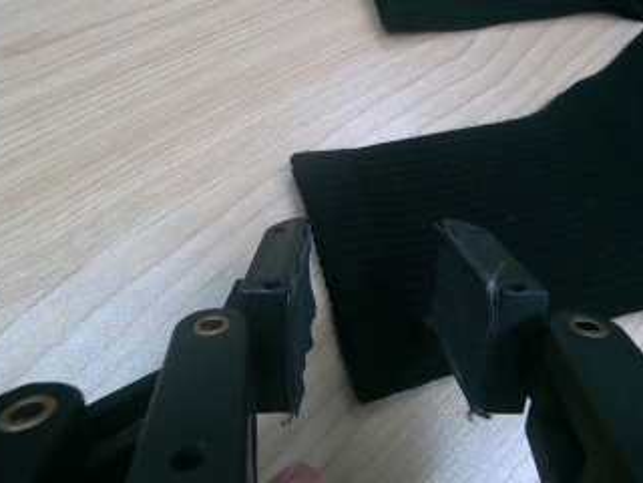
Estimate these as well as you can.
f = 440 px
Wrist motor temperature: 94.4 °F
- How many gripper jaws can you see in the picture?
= Two
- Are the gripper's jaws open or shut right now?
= Open
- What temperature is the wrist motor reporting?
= The wrist motor is reporting 94.4 °F.
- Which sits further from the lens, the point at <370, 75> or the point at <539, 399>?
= point at <370, 75>
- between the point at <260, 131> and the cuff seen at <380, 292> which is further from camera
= point at <260, 131>
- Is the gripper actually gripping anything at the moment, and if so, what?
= It isn't gripping anything, though its open jaws are around the corner of the black ribbed fabric.
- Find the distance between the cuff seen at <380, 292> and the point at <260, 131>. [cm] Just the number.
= 6.9
